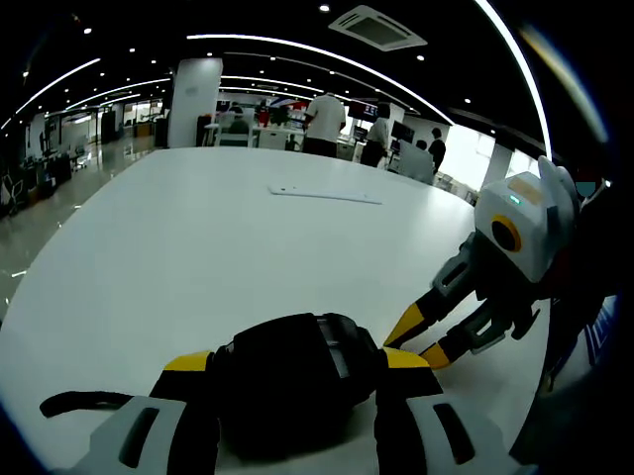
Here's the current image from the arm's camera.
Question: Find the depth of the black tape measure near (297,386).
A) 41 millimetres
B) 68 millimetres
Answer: B)

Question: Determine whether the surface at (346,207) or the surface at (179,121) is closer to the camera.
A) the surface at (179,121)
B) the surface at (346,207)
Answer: B)

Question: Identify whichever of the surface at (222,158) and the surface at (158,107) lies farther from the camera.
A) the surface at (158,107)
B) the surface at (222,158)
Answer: A)

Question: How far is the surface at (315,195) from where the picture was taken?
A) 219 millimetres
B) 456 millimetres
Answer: B)

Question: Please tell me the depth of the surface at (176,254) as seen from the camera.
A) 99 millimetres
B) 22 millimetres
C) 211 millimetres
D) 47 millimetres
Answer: C)

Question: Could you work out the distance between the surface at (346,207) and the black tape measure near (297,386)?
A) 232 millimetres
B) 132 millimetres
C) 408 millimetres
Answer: C)

